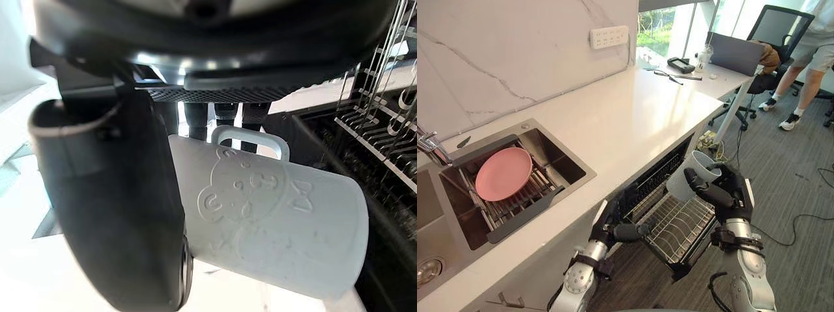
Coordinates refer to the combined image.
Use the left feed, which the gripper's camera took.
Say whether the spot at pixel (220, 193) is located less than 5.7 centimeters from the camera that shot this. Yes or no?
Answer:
No
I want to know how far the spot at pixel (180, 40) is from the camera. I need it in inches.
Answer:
I'd estimate 1.7 inches.
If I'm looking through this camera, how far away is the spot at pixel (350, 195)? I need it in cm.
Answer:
Looks like 8.3 centimeters.
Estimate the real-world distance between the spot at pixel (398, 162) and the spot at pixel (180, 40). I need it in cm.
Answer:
Somewhere around 48.6 centimeters.
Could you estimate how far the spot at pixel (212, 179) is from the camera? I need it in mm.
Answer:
The camera is 94 millimeters from the spot at pixel (212, 179).
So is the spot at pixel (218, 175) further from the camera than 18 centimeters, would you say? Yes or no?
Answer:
No
